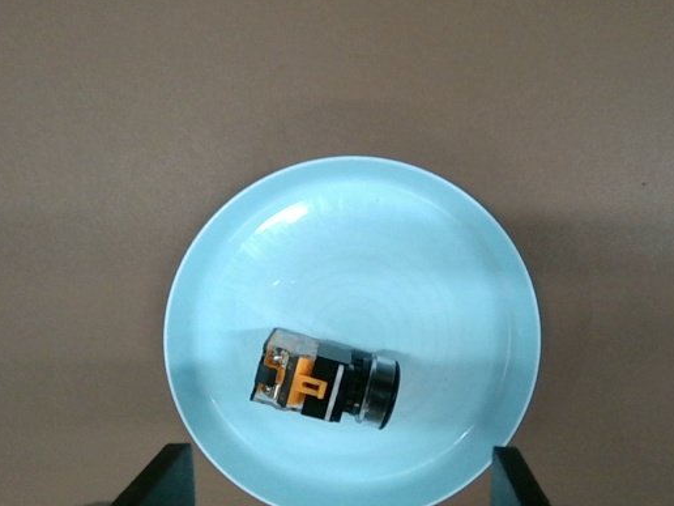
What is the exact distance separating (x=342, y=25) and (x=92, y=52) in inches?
4.85

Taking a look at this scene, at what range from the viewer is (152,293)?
0.269 meters

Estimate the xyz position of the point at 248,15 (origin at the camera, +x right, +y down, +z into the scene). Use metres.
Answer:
(-0.042, -0.115, 0.256)

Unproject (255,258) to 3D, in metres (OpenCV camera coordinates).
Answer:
(-0.041, 0.003, 0.260)

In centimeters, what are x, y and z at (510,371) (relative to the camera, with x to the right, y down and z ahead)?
(8.9, 6.1, 25.2)

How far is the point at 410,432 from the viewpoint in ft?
0.869

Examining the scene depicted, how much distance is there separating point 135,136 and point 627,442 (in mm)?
309

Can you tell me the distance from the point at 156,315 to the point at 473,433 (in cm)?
17.8

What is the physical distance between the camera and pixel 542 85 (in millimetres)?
252

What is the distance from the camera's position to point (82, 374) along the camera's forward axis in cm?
27.4

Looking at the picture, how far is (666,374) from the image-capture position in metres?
0.261

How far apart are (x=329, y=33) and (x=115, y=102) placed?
0.365 feet

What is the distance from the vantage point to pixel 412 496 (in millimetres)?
257

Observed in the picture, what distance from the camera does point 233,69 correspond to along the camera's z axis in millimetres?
258

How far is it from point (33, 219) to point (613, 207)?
0.298 meters

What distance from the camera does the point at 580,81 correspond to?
25.1 cm

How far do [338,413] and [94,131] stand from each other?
18.4 cm

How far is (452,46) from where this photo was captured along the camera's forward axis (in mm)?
253
